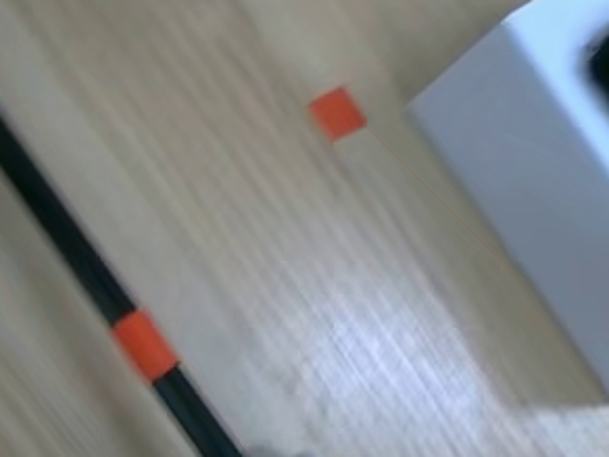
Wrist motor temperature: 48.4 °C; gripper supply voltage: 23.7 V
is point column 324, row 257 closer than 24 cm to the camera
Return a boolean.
false
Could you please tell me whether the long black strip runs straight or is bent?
It runs straight.
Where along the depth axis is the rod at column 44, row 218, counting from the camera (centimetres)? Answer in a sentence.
Seen from the camera, the rod at column 44, row 218 lies at a depth of 26.7 cm.
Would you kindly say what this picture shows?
It shows a pale wood-grain surface with a black strip that has an orange section, a separate orange square, and part of a white box-like object.
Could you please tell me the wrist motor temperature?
The wrist motor temperature is 48.4 °C.
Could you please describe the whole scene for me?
A light wood-grain surface fills most of the view, with a bright patch of reflected light near the bottom. A long black strip with an orange section crosses the lower left, and a small orange square lies by itself near the top middle. On the right is part of a white box-like object with something dark on it at the edge of the photo.
